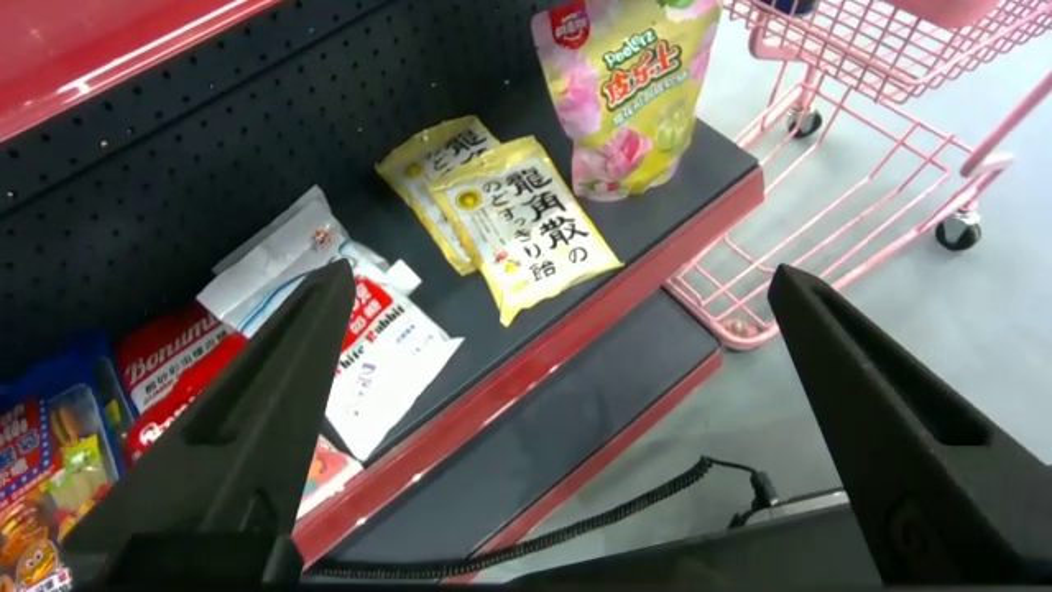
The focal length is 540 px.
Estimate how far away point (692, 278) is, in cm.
99.4
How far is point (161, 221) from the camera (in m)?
0.51
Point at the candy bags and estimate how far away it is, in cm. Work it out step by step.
Pixel: (525, 222)
Edges: (467, 252), (572, 194)
Apparent span = √((572 - 467)² + (252 - 194)²) = 120 px
Real span ≈ 12.4 cm
Depth = focal length × real span / apparent span = 540 × 12.4 / 120 = 55.8 cm
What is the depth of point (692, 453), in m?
0.93
